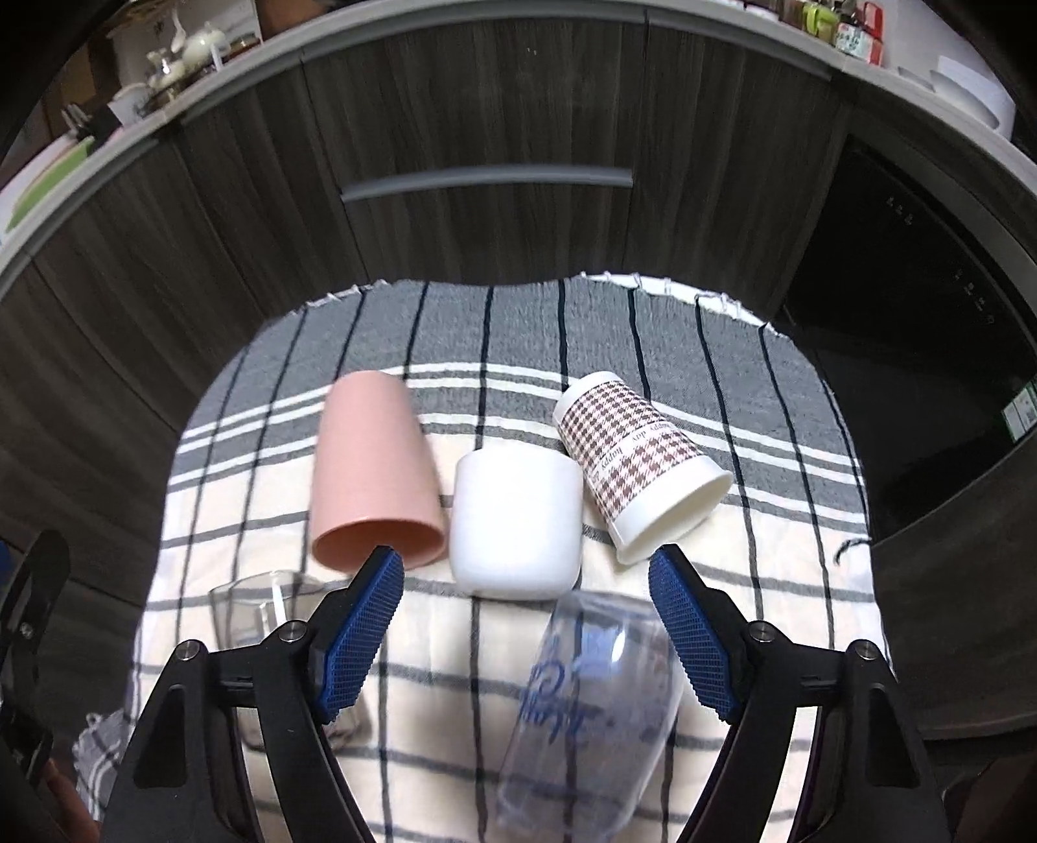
Input: Compared to the patterned paper cup at (653, 484), is the pink cup at (376, 484) more to the left or to the right in this photo?
Output: left
Input: Hey, can you tell me if the white cup at (516, 522) is wider than 3.9 inches? Reply YES or NO.
Output: NO.
